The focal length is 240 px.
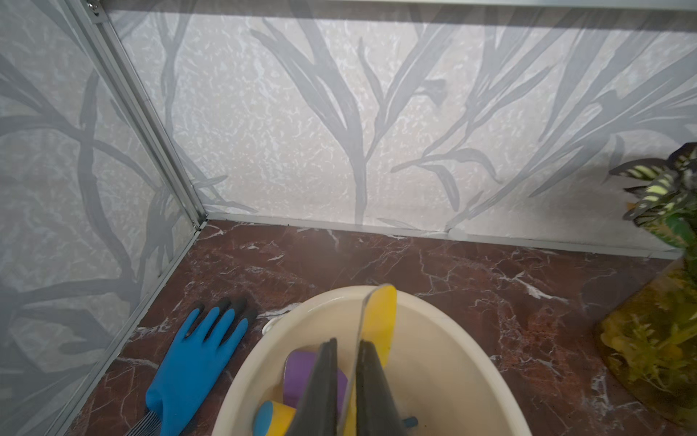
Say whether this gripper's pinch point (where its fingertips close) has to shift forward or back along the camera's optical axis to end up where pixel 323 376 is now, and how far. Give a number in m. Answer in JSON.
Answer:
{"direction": "back", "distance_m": 0.022}

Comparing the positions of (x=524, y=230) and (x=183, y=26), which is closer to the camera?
(x=183, y=26)

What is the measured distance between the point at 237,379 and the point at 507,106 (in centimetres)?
48.2

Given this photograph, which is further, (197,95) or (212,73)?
(197,95)

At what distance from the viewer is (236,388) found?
18.2cm

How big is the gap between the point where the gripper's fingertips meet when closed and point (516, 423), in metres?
0.162

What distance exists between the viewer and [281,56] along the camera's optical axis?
36.8 cm

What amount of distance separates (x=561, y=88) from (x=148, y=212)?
73.7 cm

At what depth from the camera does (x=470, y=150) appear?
43.9cm

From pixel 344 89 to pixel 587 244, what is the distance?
0.580 meters

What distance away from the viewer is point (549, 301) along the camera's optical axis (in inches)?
16.85

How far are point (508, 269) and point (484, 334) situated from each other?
147mm

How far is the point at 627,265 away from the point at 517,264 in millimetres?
219

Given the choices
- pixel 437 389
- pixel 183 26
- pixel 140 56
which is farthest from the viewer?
pixel 140 56

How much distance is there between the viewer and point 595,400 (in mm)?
331

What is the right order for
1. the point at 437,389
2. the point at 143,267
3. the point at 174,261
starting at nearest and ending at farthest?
the point at 437,389
the point at 143,267
the point at 174,261

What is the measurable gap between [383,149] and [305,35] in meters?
0.207

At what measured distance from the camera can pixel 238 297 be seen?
41.6 cm

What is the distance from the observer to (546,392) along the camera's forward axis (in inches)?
13.26

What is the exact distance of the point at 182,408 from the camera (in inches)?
11.45

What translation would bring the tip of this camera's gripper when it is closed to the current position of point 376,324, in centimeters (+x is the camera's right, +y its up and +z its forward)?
(1.3, 0.7, 1.0)

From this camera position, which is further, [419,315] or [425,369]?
[425,369]

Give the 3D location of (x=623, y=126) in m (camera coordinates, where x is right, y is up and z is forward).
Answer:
(0.441, 0.135, 0.387)

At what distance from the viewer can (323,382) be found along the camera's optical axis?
2.80 inches

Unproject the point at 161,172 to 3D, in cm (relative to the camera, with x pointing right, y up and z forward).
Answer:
(-37.2, 8.4, 48.9)

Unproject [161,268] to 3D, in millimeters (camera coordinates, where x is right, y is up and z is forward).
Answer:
(-394, -102, 518)

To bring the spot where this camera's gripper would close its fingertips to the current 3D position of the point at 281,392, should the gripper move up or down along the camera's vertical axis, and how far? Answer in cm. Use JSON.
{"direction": "down", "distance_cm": 9.9}
